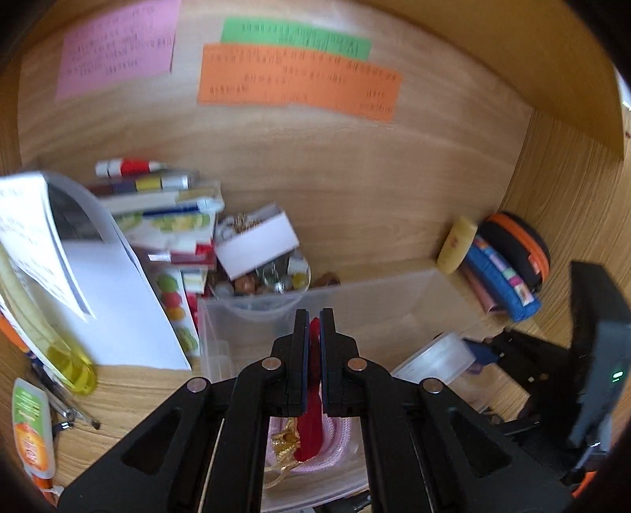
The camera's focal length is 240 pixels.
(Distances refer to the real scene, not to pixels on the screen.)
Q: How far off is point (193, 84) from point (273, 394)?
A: 24.5 centimetres
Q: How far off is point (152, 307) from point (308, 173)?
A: 20.4 centimetres
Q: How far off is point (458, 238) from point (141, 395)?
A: 46.8 centimetres
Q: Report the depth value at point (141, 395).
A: 15.8 centimetres
